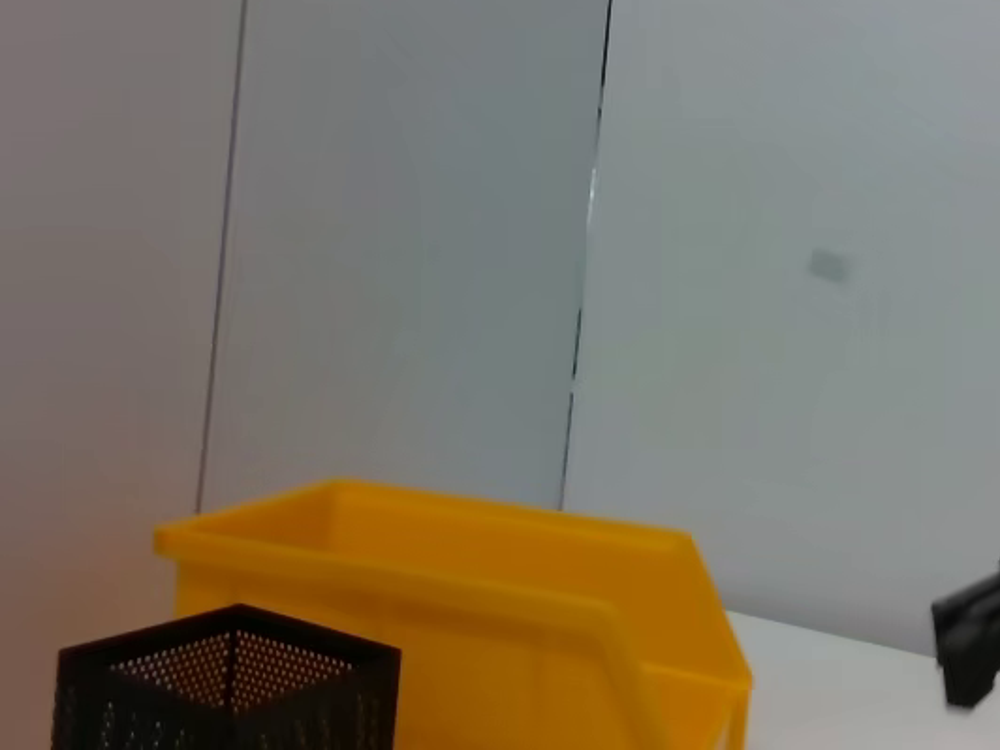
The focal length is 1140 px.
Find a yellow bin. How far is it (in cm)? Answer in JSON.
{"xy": [549, 628], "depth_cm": 39.9}
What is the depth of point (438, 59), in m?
0.718
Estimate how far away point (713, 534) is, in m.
0.889
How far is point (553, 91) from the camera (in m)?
0.859
